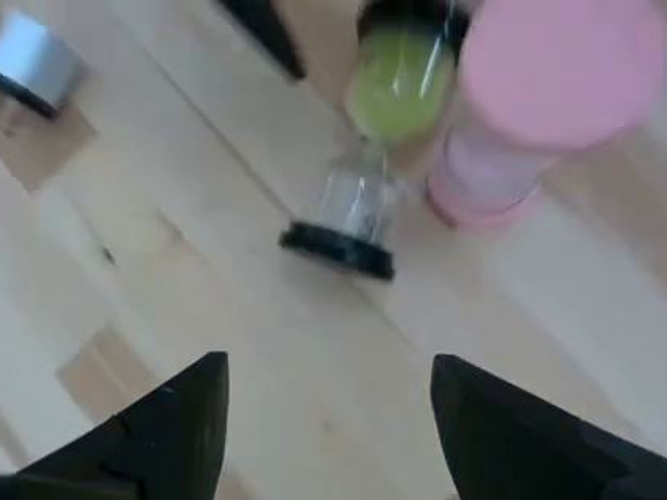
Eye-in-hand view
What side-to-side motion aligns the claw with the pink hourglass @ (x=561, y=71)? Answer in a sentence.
I need to move sideways to line up with the pink hourglass @ (x=561, y=71), and the move is 52 millimetres right.
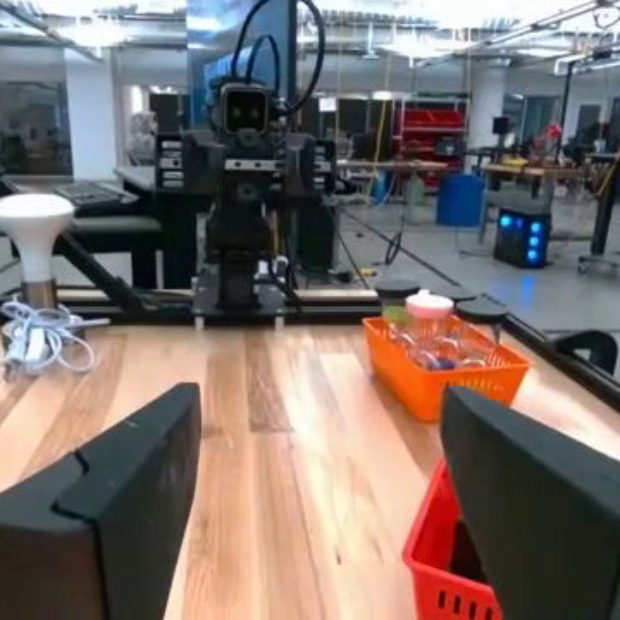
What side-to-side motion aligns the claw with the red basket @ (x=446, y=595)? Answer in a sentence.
I need to move sideways to line up with the red basket @ (x=446, y=595), and the move is 73 millimetres right.
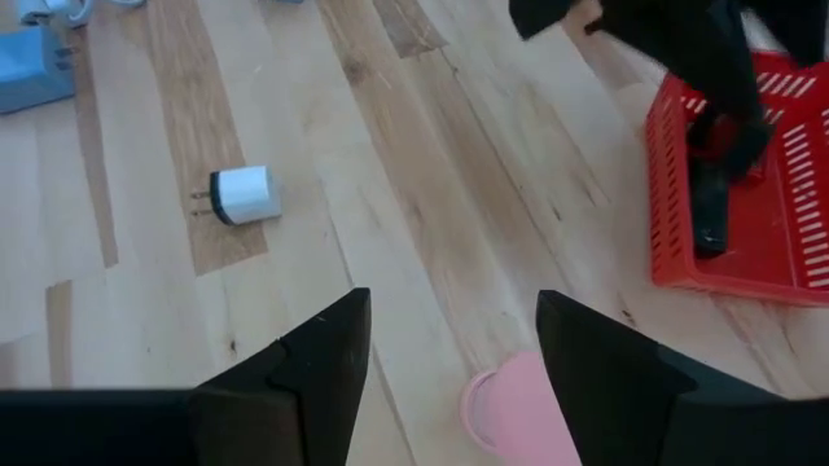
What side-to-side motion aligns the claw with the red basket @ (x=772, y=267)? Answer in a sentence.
I need to move sideways to line up with the red basket @ (x=772, y=267), and the move is 210 millimetres right.
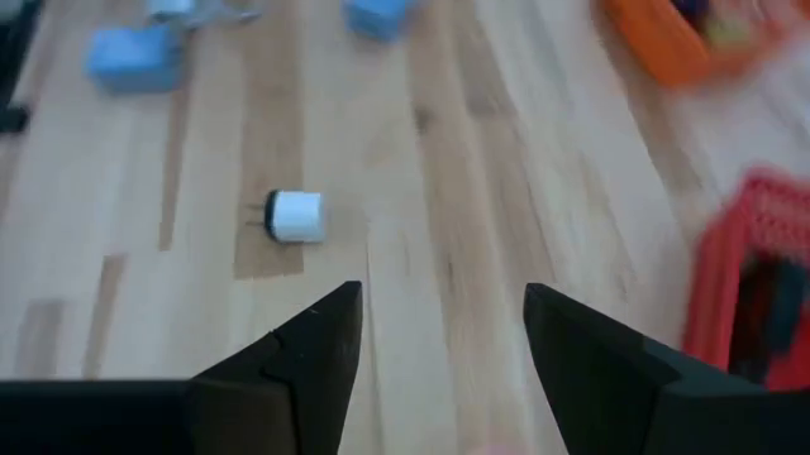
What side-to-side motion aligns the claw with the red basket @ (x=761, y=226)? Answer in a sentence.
I need to move sideways to line up with the red basket @ (x=761, y=226), and the move is 218 millimetres right.
